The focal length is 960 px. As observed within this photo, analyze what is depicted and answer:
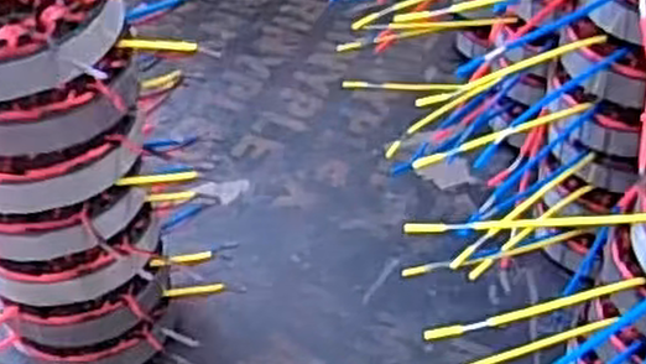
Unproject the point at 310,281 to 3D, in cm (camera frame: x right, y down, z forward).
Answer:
(-0.7, 5.8, 55.2)

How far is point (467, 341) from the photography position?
0.519 meters

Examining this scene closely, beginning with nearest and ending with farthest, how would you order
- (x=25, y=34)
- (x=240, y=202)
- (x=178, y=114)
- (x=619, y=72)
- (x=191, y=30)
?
(x=25, y=34), (x=619, y=72), (x=240, y=202), (x=178, y=114), (x=191, y=30)

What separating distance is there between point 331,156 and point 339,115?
43 millimetres

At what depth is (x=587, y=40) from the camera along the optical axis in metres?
0.446

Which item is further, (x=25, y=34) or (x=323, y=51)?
(x=323, y=51)

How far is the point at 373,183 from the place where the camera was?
1.991 ft

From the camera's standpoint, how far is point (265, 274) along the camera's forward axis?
552 mm

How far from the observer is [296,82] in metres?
0.678

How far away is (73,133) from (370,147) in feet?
0.916

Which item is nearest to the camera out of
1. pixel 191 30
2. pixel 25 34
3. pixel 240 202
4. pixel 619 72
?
pixel 25 34

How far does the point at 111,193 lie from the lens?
1.399 feet

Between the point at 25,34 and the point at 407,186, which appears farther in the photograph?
the point at 407,186

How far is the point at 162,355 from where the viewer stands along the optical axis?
51.0 cm

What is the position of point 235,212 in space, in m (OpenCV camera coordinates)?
(-0.053, 0.019, 0.586)

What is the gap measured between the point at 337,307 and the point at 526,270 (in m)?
0.113

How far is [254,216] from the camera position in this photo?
583 millimetres

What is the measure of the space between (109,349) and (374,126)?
0.810ft

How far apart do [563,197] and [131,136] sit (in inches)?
9.19

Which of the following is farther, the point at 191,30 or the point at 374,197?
the point at 191,30

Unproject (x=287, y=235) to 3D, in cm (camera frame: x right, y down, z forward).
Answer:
(-2.1, 3.2, 57.4)

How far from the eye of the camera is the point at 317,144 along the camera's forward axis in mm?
635

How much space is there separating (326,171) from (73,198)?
23.8 centimetres
